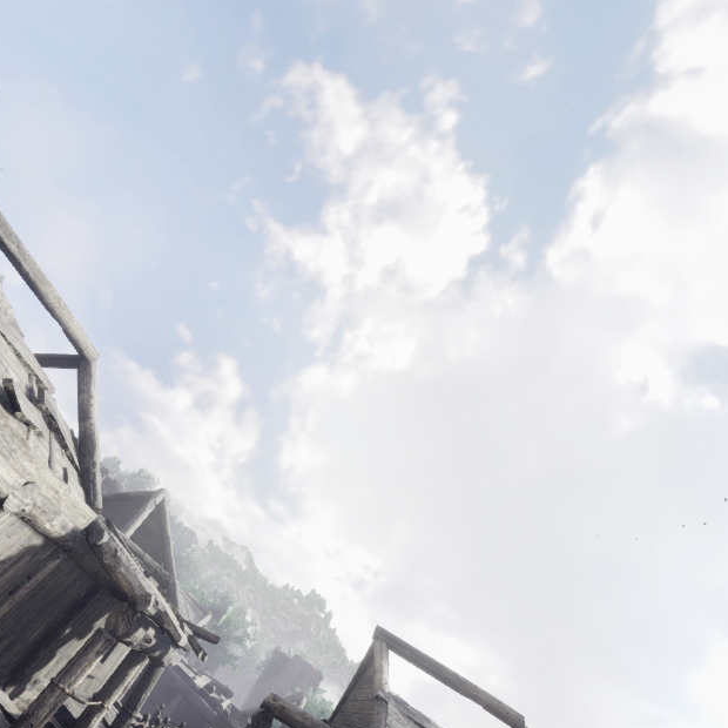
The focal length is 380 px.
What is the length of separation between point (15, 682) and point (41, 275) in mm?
9542

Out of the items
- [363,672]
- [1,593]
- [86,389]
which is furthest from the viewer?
[363,672]

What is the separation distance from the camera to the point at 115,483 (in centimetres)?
3189

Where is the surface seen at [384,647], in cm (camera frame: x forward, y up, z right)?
(1189, -901, 66)

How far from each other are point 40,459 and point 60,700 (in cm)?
430

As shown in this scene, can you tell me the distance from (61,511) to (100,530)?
1.05m

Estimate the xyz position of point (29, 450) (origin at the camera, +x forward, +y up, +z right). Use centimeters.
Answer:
(672, -154, -593)

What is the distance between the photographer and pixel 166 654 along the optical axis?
10.2 m

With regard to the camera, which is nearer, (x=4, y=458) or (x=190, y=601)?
(x=4, y=458)

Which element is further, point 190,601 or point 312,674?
point 312,674

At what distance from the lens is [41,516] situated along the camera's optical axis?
737 centimetres

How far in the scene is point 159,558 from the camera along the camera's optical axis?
16.4 metres

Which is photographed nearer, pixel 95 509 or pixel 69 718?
pixel 95 509

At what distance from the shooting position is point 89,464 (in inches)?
371

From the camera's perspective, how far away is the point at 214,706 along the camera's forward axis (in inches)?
903

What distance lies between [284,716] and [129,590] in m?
6.48

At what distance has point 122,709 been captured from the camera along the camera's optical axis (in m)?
9.92

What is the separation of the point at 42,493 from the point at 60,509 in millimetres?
701

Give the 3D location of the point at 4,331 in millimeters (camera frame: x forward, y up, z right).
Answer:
(7155, 603, -6784)

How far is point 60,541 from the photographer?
8080mm

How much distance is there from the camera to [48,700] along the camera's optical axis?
6664mm

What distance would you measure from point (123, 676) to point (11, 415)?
671 centimetres

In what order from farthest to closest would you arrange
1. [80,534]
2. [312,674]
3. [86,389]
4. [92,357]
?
1. [312,674]
2. [92,357]
3. [86,389]
4. [80,534]
